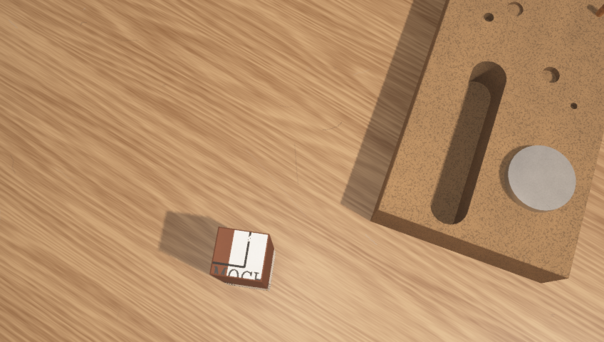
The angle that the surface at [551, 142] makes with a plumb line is 90 deg.
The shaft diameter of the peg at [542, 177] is 2 in.
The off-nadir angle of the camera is 15 deg.
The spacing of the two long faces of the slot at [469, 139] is 1 in.
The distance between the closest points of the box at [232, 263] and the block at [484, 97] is 3 in.
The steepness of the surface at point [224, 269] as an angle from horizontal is 0 deg.
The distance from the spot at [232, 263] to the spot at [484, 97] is 10 in.
